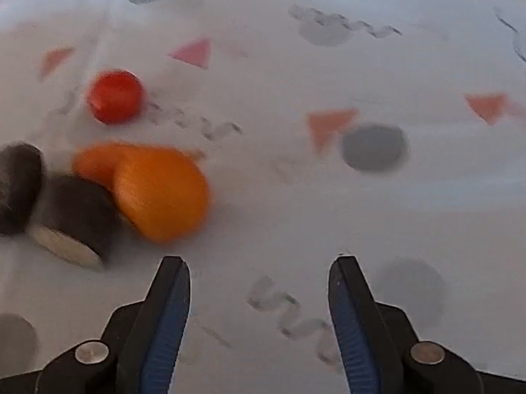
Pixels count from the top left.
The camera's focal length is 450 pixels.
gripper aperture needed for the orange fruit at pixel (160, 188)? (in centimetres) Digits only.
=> 3.6
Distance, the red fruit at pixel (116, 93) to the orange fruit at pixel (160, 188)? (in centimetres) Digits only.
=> 8.0
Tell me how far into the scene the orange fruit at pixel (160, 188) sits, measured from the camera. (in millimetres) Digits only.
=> 165
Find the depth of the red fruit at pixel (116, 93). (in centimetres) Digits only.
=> 22.1
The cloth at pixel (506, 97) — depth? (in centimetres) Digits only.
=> 20.8
